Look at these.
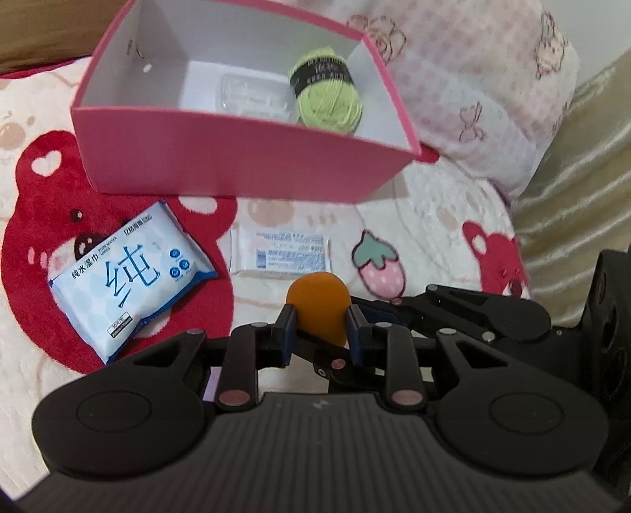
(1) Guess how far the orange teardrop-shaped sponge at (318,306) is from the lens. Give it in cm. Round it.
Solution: 15 centimetres.
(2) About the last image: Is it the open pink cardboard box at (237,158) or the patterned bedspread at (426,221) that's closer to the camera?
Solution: The open pink cardboard box.
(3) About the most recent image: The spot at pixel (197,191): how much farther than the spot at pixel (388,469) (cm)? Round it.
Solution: 20 centimetres.
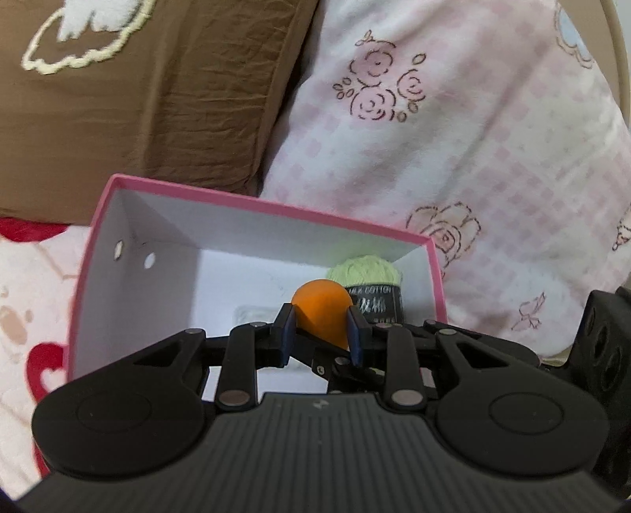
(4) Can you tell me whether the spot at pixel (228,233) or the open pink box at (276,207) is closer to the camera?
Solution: The open pink box at (276,207).
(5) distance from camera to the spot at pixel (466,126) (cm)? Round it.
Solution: 21 centimetres.
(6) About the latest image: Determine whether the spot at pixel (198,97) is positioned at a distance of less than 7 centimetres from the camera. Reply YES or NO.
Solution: NO.
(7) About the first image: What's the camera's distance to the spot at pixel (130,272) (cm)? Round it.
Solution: 18 centimetres.
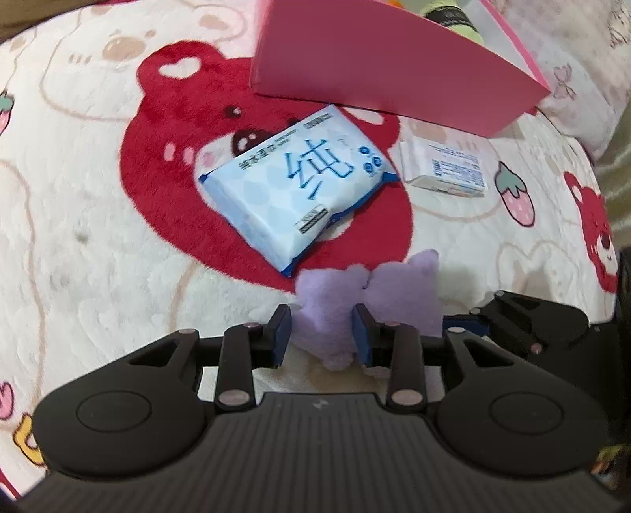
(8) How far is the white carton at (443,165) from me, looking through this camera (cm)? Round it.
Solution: 23 centimetres.
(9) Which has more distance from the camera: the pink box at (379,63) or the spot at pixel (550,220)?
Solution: The spot at pixel (550,220).
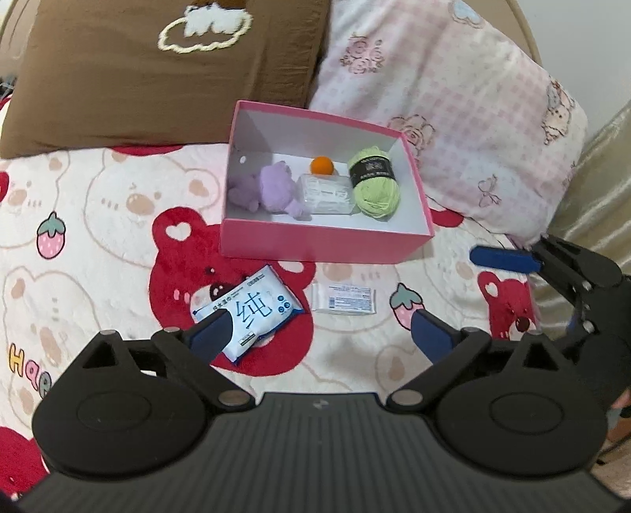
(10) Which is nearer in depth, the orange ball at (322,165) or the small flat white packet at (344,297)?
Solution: The small flat white packet.
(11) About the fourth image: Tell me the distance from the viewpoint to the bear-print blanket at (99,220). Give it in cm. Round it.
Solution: 35 centimetres.
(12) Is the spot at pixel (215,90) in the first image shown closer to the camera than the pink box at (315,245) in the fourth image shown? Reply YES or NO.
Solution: YES.
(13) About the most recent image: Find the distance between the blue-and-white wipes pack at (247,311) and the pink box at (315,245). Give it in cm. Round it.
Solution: 12 centimetres.
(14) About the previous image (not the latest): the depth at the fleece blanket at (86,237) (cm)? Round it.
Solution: 14 centimetres.
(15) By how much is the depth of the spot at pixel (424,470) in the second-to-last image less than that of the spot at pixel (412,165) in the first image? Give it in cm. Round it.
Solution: 37 centimetres.
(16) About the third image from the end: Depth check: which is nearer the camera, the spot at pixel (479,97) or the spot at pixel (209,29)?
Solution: The spot at pixel (209,29).
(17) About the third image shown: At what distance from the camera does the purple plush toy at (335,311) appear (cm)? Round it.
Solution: 16 centimetres.
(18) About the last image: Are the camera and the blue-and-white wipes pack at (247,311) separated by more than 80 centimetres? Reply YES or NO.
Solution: NO.
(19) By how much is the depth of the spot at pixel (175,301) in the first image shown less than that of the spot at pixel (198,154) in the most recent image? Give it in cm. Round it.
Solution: 25 centimetres.
